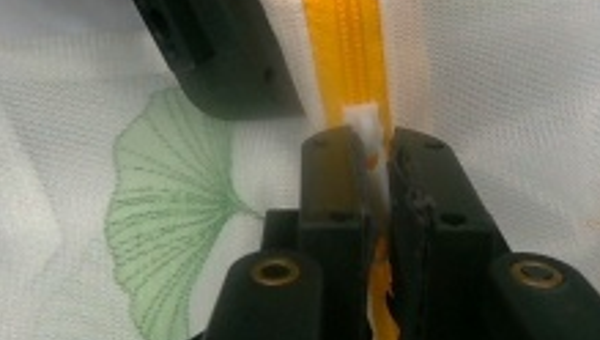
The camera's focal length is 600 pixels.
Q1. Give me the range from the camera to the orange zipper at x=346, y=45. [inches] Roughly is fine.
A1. 3 inches

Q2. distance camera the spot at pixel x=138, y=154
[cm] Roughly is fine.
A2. 11 centimeters

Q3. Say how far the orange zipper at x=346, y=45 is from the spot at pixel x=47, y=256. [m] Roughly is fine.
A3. 0.06 meters

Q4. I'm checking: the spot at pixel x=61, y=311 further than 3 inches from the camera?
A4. Yes

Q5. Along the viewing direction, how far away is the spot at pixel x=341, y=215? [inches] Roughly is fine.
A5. 3 inches

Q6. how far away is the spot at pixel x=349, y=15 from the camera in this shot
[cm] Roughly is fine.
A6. 8 centimeters

